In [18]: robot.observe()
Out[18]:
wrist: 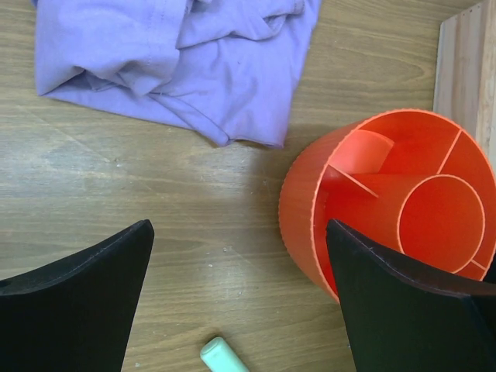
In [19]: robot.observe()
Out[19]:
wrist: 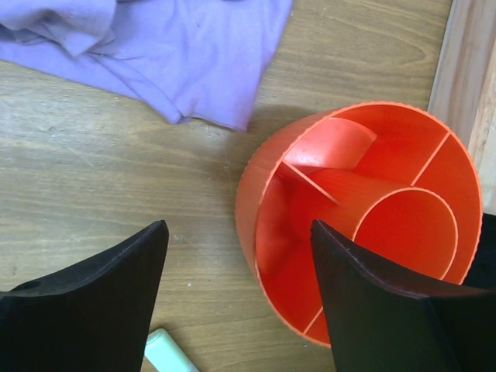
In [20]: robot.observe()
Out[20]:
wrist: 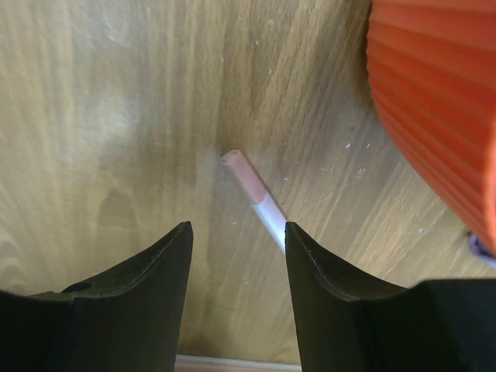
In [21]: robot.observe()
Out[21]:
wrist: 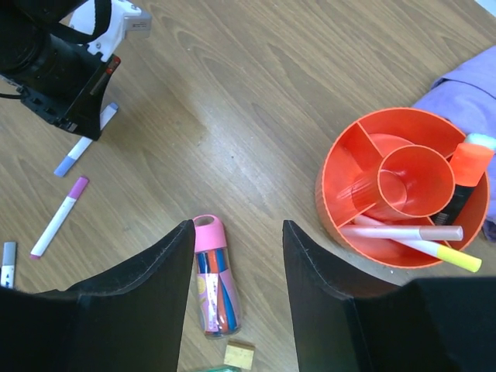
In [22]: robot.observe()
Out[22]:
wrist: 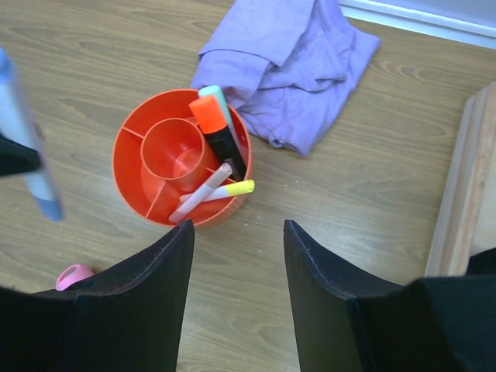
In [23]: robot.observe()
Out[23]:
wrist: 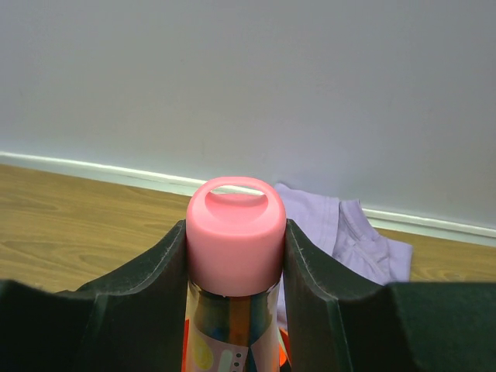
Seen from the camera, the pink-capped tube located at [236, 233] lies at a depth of 4.4 in.
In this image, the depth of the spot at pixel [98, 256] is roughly 15.9 in.
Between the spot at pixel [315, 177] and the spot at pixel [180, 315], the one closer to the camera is the spot at pixel [180, 315].
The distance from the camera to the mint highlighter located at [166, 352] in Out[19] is 9.5 in.
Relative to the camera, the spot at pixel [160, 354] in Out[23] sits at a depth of 3.5 in.
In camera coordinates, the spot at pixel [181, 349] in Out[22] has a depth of 14.7 in.
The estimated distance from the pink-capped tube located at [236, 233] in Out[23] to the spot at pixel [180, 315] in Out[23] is 1.5 in.
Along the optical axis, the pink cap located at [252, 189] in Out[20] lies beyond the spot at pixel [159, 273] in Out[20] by 3.1 in.
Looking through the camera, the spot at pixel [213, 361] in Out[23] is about 5.3 in away.
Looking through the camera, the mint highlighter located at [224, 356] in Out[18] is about 10.1 in away.
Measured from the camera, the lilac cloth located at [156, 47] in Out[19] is 7.7 in away.
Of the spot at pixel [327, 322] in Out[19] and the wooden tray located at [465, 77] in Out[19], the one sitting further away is the wooden tray located at [465, 77] in Out[19].
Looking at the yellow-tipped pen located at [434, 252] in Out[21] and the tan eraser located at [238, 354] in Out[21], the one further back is the tan eraser.
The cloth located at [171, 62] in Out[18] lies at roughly 7.8 in from the camera.
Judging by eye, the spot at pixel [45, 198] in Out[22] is 6.4 in from the camera.
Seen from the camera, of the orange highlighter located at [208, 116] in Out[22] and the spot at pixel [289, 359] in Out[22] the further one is the spot at pixel [289, 359] in Out[22].
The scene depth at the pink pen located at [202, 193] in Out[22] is 12.3 in.
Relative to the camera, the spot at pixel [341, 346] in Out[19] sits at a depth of 4.0 in.
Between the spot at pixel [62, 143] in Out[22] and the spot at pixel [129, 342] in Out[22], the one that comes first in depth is the spot at pixel [129, 342] in Out[22].
